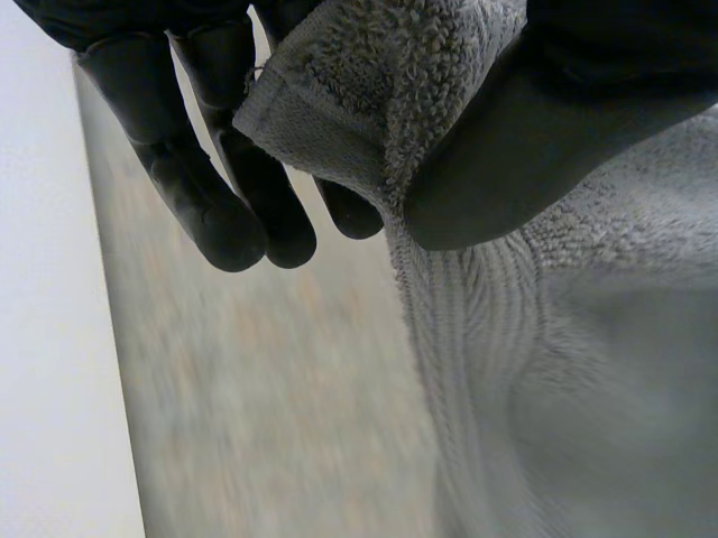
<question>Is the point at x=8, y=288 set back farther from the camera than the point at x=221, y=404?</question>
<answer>nope</answer>
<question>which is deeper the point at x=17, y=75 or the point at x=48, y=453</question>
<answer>the point at x=17, y=75</answer>
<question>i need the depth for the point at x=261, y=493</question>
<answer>~54.5 centimetres</answer>
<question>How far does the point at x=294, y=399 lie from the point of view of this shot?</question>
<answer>~56.7 centimetres</answer>
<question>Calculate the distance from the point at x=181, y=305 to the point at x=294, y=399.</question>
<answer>~19.9 centimetres</answer>
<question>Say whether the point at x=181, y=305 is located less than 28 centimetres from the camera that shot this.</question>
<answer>nope</answer>
